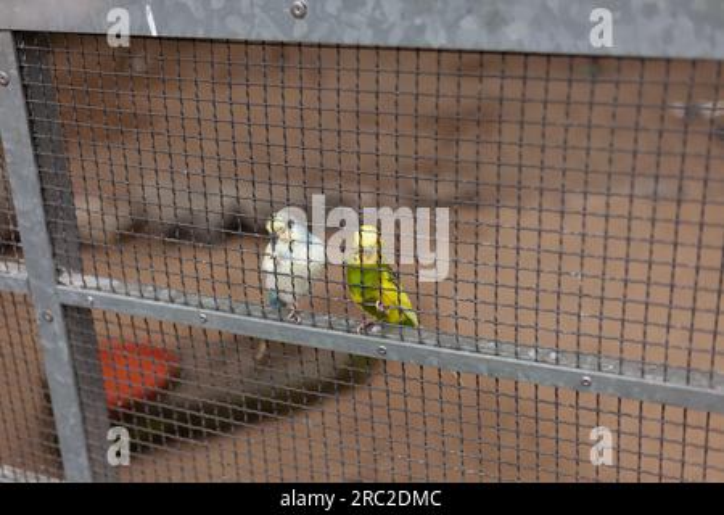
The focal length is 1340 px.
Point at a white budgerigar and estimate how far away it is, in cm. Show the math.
Location: (290, 261)
Edges: (288, 210), (290, 319)
Span in the image = sqrt((290 - 288)^2 + (319 - 210)^2) = 109 px
Actual span: about 10.5 cm
Depth = focal length * actual span / span in the image = 1340 * 10.5 / 109 = 129.1 cm
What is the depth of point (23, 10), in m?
1.178
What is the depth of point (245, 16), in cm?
110.9
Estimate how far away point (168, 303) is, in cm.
125.3
